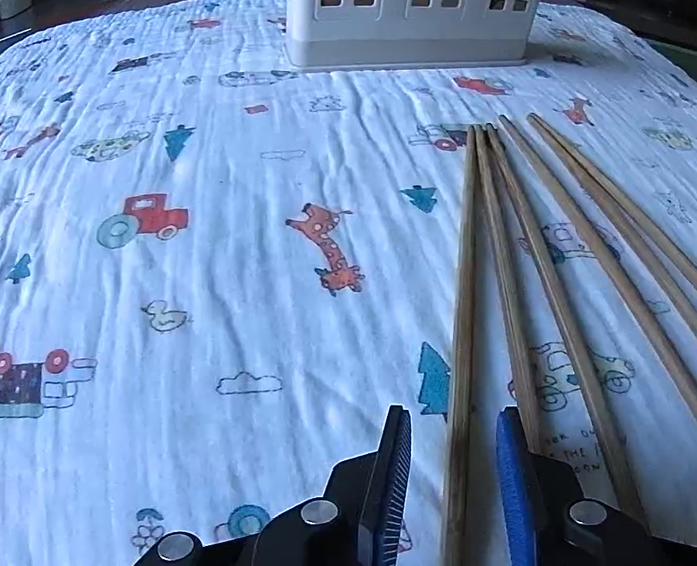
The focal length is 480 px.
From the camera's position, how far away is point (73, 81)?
0.323m

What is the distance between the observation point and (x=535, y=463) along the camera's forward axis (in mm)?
86

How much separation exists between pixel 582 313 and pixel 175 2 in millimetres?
521

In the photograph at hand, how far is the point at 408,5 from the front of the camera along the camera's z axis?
0.940 feet

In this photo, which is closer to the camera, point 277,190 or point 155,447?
point 155,447

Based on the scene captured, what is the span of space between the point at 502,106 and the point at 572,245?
0.420ft

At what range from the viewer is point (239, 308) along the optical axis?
17.6 cm

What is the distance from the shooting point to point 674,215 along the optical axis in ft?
0.732

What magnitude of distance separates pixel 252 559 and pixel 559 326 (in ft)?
0.465

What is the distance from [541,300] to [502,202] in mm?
60

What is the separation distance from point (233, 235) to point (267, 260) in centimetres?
2.2

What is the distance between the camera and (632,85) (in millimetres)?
355

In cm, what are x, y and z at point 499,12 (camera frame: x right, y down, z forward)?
(10.2, -20.5, 30.4)

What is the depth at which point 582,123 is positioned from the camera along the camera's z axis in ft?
0.913

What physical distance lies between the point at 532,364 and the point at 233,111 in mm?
221

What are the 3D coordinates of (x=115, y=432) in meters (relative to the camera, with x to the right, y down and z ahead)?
(-0.081, 0.048, 0.142)

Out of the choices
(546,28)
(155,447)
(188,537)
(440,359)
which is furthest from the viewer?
(546,28)

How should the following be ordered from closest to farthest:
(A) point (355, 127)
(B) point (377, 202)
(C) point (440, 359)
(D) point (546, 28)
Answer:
(C) point (440, 359) → (B) point (377, 202) → (A) point (355, 127) → (D) point (546, 28)

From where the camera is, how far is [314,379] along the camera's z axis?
0.519ft

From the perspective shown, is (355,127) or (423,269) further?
(355,127)

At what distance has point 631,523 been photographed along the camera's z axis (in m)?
0.061

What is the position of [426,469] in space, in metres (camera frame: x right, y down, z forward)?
(0.022, 0.057, 0.137)

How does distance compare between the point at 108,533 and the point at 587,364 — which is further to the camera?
the point at 587,364
